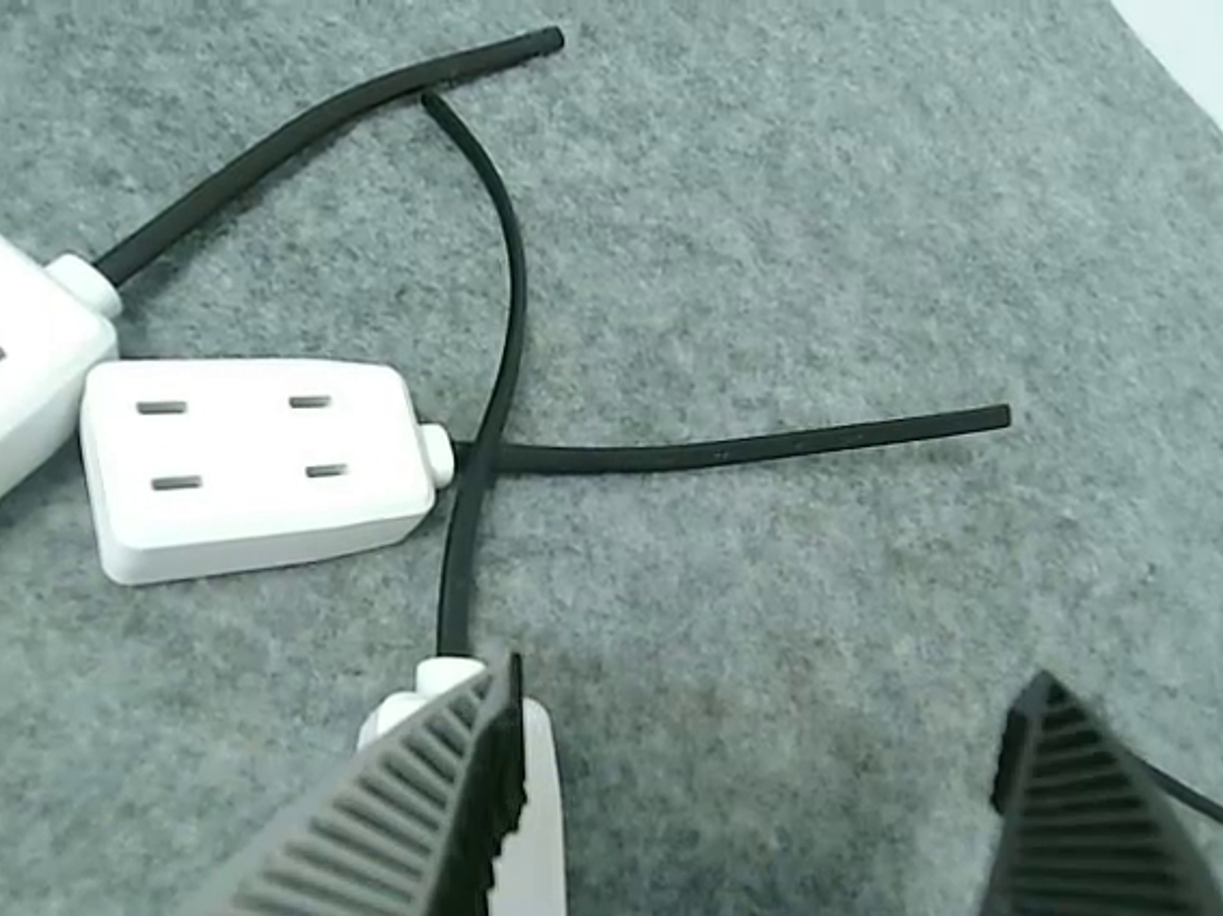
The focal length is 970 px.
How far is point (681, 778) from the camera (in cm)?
18.2
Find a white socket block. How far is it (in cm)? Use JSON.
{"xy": [225, 465], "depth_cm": 14.4}
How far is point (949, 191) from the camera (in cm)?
28.1
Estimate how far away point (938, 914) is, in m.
0.195
